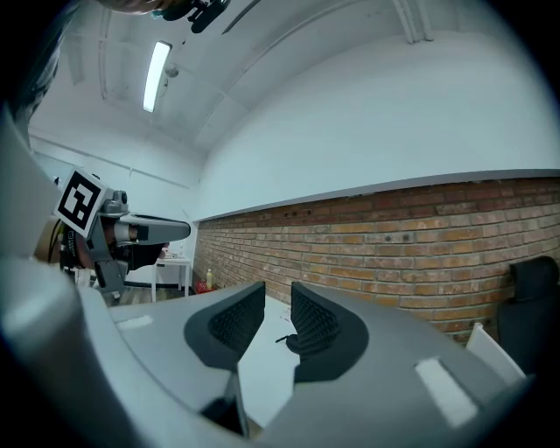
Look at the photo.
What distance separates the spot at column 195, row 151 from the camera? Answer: about 8.8 ft
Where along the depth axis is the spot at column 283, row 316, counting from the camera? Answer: about 2.0 ft
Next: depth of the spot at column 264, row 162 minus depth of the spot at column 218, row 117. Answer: about -2.7 ft
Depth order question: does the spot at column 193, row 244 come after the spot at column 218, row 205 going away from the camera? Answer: yes
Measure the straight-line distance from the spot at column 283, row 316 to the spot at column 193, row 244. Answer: about 8.4 ft
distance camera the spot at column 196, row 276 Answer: about 6.9 ft
